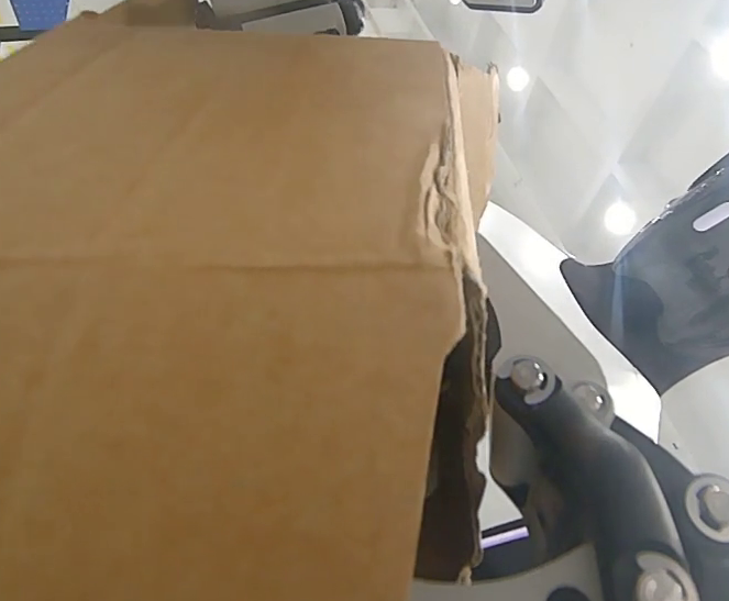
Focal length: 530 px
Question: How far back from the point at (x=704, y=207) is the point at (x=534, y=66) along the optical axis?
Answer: 4577 millimetres

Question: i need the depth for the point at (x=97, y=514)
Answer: 57 millimetres

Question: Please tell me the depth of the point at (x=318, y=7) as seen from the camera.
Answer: 161 millimetres

